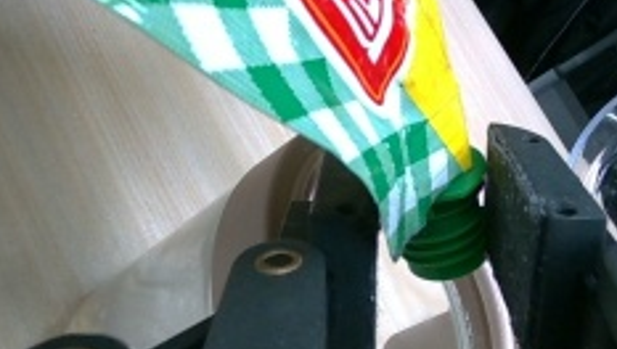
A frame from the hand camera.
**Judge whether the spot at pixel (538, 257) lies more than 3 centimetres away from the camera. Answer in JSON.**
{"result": true}

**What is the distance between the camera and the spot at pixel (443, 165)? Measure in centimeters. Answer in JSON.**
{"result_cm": 8.5}

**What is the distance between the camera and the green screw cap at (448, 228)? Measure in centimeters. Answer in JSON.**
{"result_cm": 9.0}

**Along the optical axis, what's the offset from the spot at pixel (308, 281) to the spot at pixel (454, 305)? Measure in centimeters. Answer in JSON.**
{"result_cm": 8.3}

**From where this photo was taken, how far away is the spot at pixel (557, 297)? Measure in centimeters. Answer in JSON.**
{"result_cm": 7.5}

